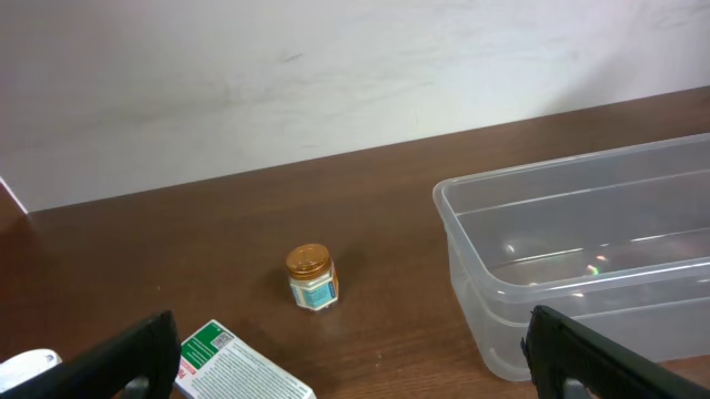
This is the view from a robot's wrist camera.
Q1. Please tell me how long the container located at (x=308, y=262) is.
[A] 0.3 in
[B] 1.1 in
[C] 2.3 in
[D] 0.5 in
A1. [C] 2.3 in

